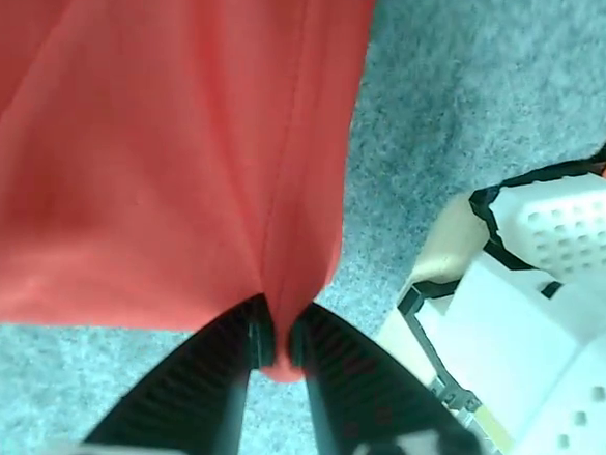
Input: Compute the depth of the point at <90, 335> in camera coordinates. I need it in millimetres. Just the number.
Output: 154
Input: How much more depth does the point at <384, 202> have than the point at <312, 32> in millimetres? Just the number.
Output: 44
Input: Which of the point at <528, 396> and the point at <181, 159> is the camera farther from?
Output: point at <528, 396>
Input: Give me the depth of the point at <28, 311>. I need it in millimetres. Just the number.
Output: 136
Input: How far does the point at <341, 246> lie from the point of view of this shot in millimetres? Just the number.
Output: 168
